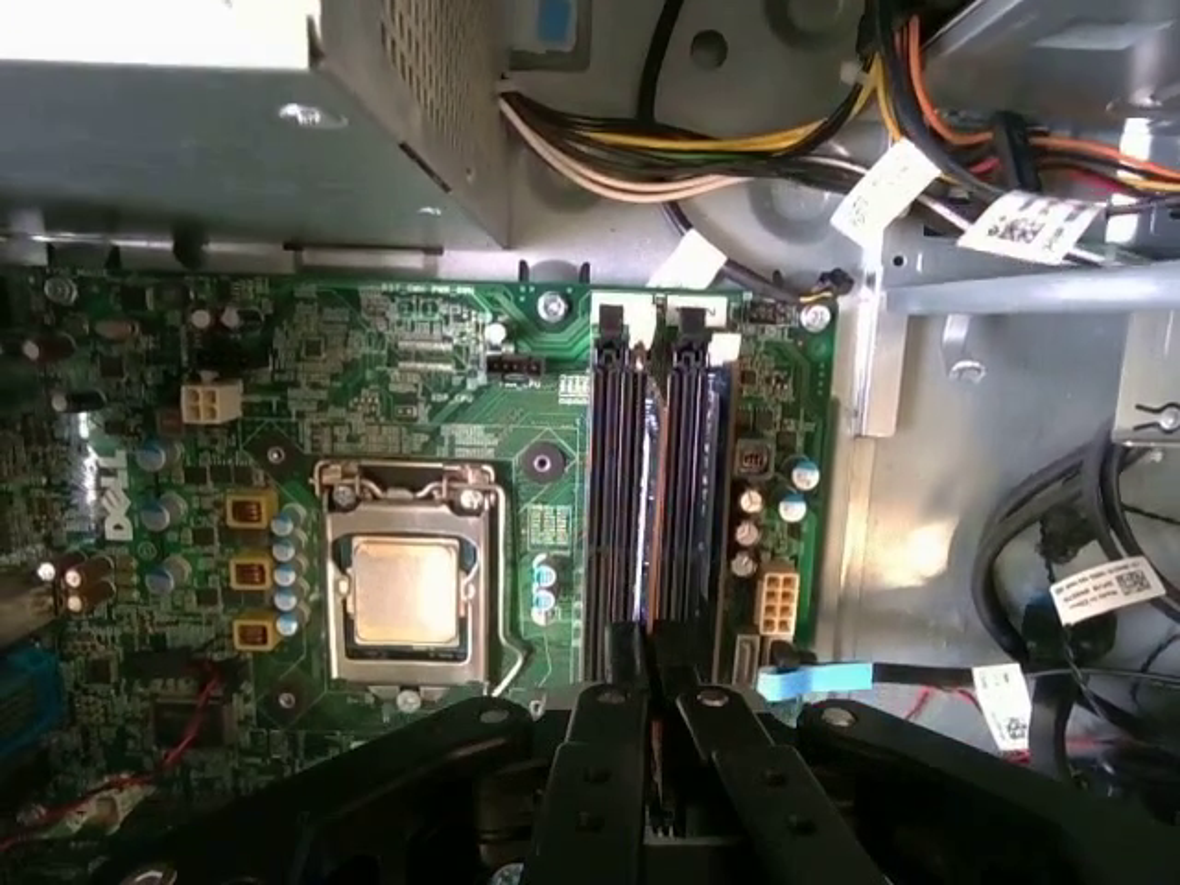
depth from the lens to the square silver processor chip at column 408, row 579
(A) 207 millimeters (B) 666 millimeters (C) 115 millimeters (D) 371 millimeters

(A) 207 millimeters

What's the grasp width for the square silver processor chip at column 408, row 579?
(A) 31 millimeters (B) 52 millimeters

(A) 31 millimeters

